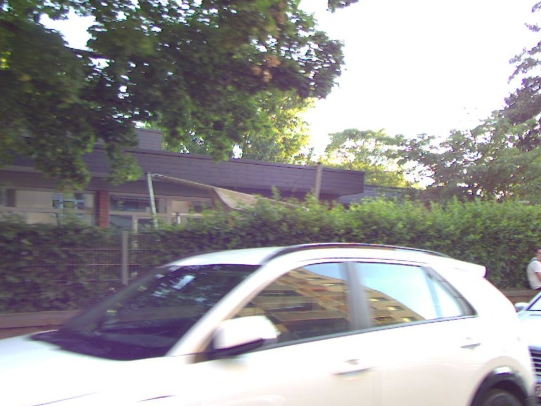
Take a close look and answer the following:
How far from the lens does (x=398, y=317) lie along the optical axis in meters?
3.35

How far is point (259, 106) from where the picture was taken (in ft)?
34.9

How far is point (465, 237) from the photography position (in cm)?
1206

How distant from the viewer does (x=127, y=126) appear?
10098mm

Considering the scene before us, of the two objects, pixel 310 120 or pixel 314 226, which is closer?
pixel 314 226

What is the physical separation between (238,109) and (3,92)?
13.5 ft

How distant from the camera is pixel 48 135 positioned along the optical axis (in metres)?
9.43

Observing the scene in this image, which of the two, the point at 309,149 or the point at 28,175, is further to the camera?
the point at 309,149

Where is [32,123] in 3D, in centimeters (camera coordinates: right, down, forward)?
(-380, -122, 873)

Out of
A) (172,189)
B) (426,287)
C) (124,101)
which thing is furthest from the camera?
(172,189)

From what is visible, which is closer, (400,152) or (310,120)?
(400,152)

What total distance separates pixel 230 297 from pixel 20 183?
12.5 meters

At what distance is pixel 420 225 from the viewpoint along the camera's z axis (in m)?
11.2

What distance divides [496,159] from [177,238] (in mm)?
11257

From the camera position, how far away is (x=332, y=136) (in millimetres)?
56558

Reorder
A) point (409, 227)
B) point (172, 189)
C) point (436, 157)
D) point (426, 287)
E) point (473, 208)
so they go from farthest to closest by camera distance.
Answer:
point (436, 157)
point (172, 189)
point (473, 208)
point (409, 227)
point (426, 287)

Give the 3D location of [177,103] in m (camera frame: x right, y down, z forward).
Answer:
(-1.67, -1.71, 10.10)

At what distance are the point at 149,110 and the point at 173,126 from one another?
901 millimetres

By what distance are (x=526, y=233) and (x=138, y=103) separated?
28.8ft

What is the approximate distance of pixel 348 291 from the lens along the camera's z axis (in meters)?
3.26

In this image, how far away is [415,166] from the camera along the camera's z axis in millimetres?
18882

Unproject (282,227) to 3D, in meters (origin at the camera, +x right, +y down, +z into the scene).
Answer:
(0.18, 0.39, 9.24)

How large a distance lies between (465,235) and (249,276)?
10.2 metres
